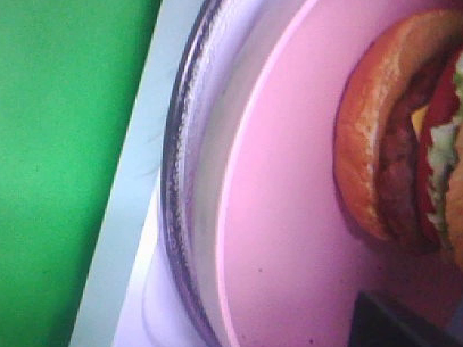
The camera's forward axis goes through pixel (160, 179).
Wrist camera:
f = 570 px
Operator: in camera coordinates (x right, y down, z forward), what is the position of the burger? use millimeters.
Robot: 98, -19, 210
